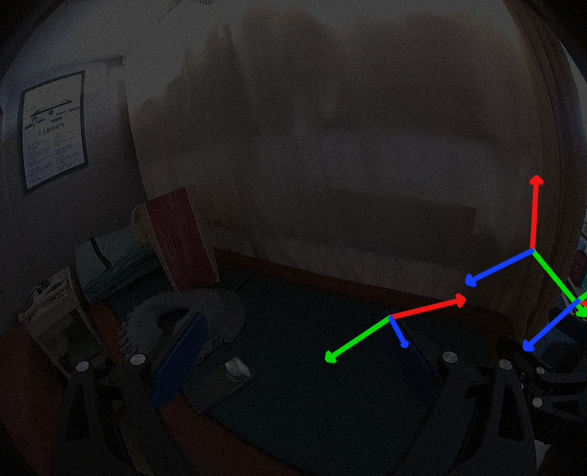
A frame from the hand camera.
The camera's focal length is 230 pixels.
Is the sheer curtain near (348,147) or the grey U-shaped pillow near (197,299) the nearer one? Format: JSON {"result": "sheer curtain"}
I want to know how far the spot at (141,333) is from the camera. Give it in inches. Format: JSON {"result_in": 19.9}
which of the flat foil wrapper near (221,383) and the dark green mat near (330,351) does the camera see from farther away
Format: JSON {"result": "dark green mat"}
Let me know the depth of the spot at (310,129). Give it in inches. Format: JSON {"result_in": 22.2}
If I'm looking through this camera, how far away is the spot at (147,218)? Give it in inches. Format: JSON {"result_in": 23.3}
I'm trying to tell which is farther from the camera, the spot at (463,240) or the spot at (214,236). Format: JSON {"result": "spot at (214,236)"}
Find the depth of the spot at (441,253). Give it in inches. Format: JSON {"result_in": 21.4}
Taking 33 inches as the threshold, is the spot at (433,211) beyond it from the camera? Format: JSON {"result": false}
